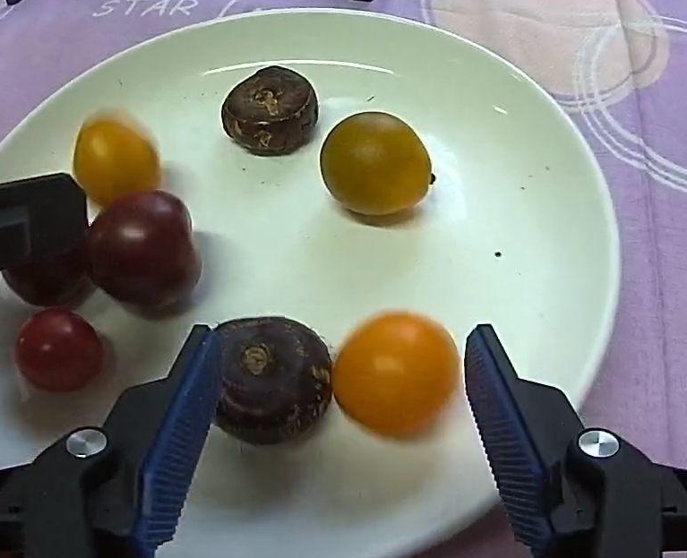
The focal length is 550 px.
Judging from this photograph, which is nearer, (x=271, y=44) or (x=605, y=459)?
(x=605, y=459)

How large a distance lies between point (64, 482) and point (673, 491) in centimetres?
9.3

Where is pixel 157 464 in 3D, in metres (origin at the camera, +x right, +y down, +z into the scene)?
(-0.029, 0.030, 0.081)

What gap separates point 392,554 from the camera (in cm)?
12.0

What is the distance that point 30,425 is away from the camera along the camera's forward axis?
0.162 meters

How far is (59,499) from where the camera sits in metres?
0.067

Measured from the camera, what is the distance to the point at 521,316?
0.182 m

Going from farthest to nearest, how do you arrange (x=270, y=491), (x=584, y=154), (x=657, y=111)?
1. (x=657, y=111)
2. (x=584, y=154)
3. (x=270, y=491)

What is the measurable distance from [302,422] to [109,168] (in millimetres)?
122

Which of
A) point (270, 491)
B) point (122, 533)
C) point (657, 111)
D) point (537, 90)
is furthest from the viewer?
point (657, 111)

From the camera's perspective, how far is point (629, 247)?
0.199 m

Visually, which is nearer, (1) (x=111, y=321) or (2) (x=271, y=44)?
(1) (x=111, y=321)

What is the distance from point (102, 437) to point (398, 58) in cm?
22.3

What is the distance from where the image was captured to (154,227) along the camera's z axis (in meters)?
0.173

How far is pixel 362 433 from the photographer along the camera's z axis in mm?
166

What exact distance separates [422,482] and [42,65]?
0.338 metres

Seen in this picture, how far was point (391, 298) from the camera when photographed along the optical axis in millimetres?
195

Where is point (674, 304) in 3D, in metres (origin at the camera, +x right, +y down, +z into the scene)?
(0.125, 0.014, 0.183)

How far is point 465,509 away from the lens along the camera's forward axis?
0.124m

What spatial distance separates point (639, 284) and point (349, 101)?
153 mm

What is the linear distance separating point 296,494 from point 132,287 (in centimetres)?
8.5

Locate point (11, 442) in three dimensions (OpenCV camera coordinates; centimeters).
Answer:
(-10.5, 5.6, 14.9)

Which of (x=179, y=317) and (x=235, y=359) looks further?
(x=179, y=317)
